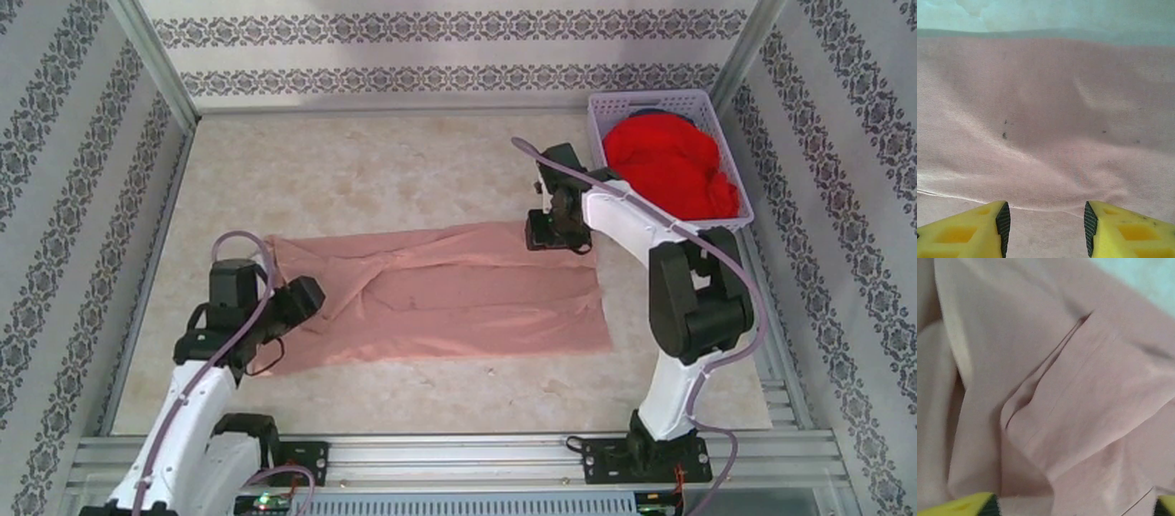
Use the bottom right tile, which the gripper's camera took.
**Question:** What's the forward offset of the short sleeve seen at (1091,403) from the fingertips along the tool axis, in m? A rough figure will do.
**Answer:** around 0.11 meters

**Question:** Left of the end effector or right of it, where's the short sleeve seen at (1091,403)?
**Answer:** right

